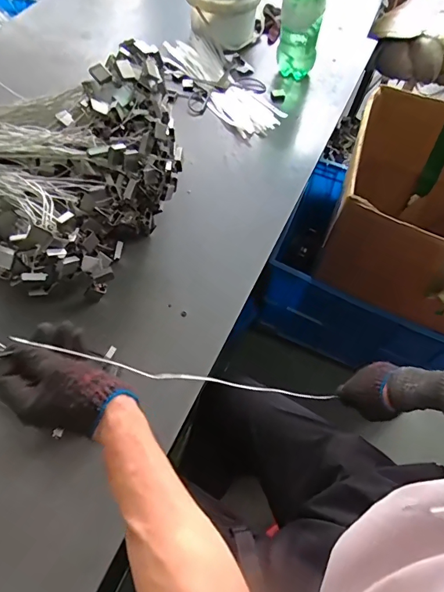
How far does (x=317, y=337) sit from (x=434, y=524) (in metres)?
1.093

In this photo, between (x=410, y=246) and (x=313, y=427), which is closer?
(x=313, y=427)

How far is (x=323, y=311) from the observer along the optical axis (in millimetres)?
1290

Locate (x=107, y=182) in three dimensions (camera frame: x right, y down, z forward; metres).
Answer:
(-0.188, -0.187, 0.702)

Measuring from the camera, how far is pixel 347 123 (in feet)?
5.308

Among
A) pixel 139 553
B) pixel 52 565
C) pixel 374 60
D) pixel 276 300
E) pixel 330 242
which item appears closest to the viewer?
pixel 139 553

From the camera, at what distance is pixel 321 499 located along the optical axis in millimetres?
551

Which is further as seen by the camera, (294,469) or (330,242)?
(330,242)

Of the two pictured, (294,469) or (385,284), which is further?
(385,284)

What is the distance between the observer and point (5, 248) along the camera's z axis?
2.145 feet

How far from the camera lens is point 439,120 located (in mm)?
1072

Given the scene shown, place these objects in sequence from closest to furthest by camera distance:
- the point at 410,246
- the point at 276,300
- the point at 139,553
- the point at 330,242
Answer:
the point at 139,553 → the point at 410,246 → the point at 330,242 → the point at 276,300

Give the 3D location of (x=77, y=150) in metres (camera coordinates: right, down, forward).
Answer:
(-0.245, -0.249, 0.728)

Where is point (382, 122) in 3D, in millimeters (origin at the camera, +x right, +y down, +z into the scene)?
(448, -484, 1146)

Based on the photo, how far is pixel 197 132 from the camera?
0.996 meters

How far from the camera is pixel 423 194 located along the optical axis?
132.7 centimetres

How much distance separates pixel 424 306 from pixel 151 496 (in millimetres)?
872

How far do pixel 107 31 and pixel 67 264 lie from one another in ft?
3.154

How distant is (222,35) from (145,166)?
704 millimetres

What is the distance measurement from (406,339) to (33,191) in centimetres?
101.6

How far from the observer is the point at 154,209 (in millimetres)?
766

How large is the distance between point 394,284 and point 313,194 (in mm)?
651

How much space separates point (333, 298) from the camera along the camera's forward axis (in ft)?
3.891
